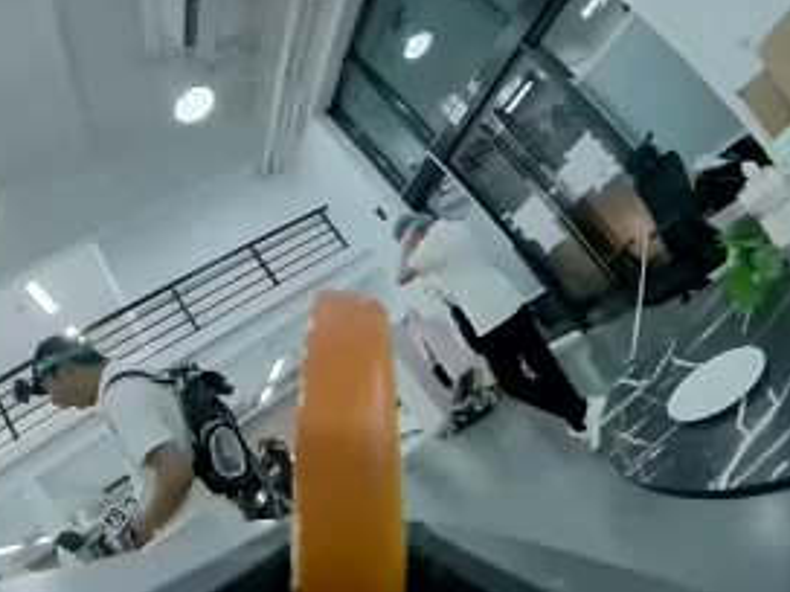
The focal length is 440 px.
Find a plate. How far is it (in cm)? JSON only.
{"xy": [718, 384], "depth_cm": 50.1}
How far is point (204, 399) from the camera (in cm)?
133.0
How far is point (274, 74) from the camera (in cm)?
512.8
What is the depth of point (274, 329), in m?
5.493
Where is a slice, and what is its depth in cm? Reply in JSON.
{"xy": [347, 494], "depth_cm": 8.5}
